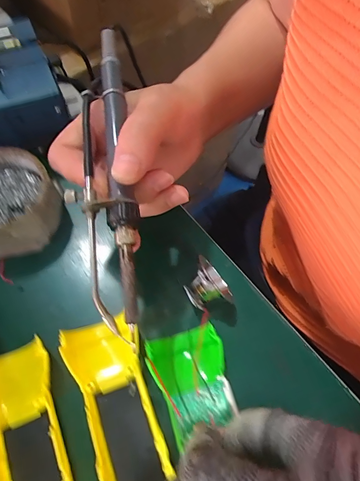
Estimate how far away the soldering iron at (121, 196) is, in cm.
19.8
